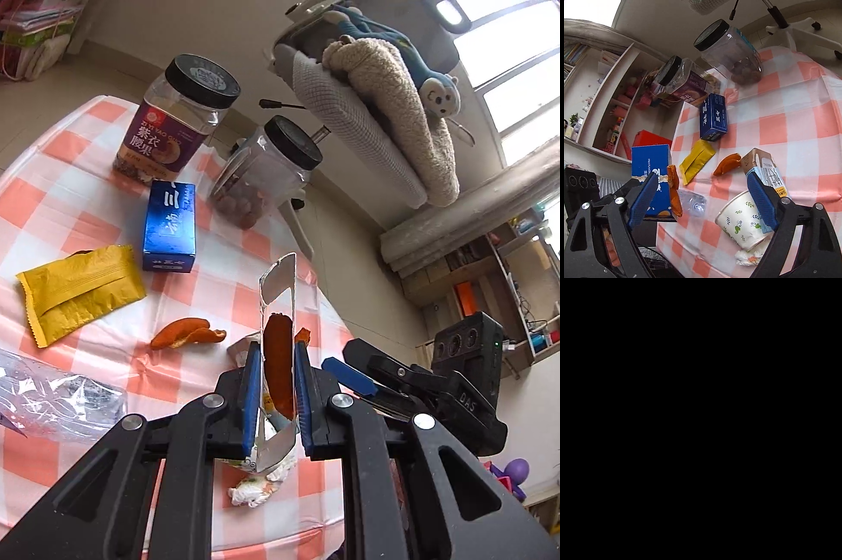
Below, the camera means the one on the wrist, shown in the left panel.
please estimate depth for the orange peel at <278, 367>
0.117 m
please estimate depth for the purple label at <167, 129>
0.245 m
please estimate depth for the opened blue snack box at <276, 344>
0.121 m
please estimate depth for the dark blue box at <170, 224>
0.265 m
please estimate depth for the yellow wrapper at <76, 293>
0.190 m
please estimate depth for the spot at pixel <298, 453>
0.295 m
